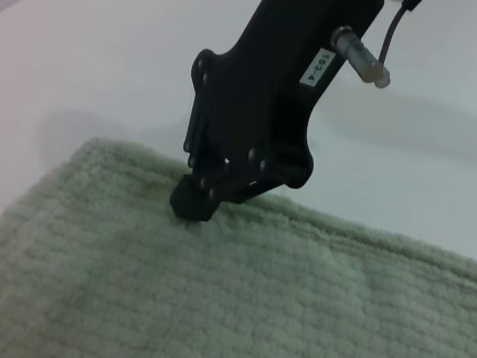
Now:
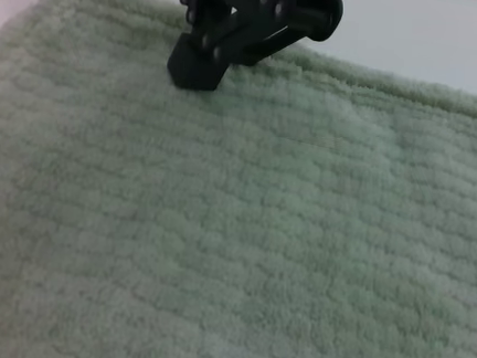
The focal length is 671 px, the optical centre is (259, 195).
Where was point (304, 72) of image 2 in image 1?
[290, 221]
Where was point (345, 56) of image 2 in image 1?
[324, 209]
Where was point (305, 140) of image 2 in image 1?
[290, 281]
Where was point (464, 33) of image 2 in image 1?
[425, 188]
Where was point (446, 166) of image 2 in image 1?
[408, 306]
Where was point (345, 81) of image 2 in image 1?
[324, 230]
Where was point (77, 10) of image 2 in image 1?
[103, 167]
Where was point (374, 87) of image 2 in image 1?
[349, 236]
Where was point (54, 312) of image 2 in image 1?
out of view
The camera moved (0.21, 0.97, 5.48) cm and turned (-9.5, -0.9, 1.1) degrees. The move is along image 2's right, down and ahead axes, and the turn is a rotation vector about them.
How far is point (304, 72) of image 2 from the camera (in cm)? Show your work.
In image 1: (290, 221)
Lens distortion: small
Corrected for the turn = (290, 221) rotated by (9.5, 0.9, -1.1) degrees = (300, 109)
Disparity in y = 109 - 72 = 37 px
Pixels from centre = 109 - 195 = -86 px
Depth = (focal length * move down - pixels from centre * move ahead) / disparity = (671 * 0.97 - (-86) * 5.48) / 37 = (650.87 - (-471.28)) / 37 = 1122.15 / 37 = 30.3 cm
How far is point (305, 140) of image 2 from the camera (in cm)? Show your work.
In image 1: (290, 281)
Lens distortion: small
Corrected for the turn = (290, 281) rotated by (9.5, 0.9, -1.1) degrees = (301, 169)
Disparity in y = 169 - 140 = 29 px
Pixels from centre = 169 - 195 = -26 px
Depth = (focal length * move down - pixels from centre * move ahead) / disparity = (671 * 0.97 - (-26) * 5.48) / 29 = (650.87 - (-142.48)) / 29 = 793.35 / 29 = 27.4 cm
